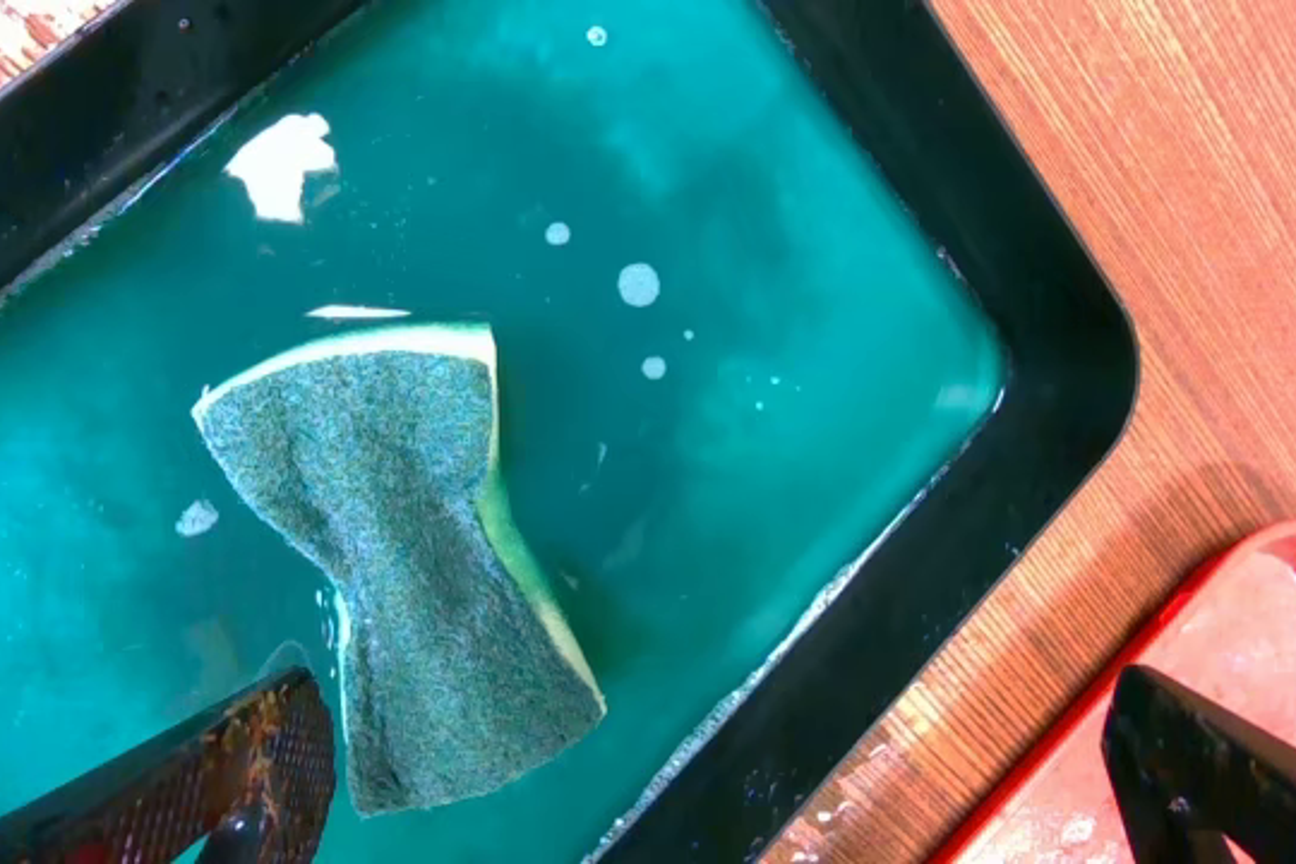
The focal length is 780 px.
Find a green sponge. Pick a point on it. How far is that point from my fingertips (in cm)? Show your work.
Where the fingertips would meet: at (712, 710), depth ≈ 9.5 cm
Green sponge: at (351, 428), depth ≈ 14.2 cm
Forward = object depth − fingertip depth = 14.2 − 9.5 = 4.7 cm
Right of the fingertips ≈ -6.6 cm
Down from the fingertips ≈ -3.5 cm
Straight-line distance = √(forward² + right² + down²) = √(4.7² + (-6.6)² + (-3.5)²) = 8.8 cm
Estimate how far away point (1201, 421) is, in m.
0.250
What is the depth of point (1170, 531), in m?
0.250
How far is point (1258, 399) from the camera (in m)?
0.258
